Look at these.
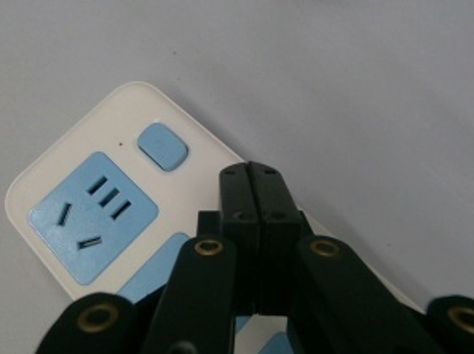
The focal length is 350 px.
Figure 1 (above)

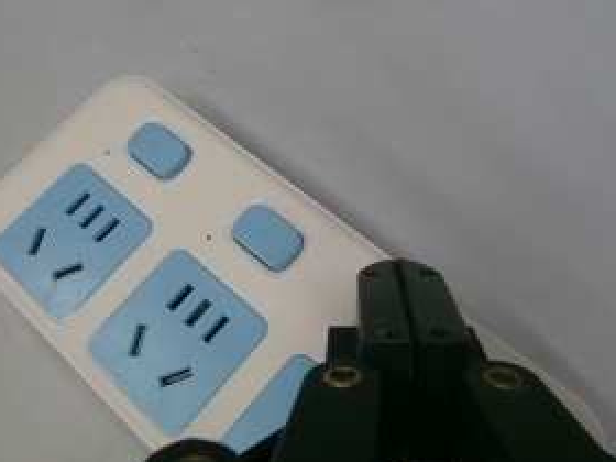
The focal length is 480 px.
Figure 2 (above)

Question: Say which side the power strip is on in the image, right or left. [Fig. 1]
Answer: Left

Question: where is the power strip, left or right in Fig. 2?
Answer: Left

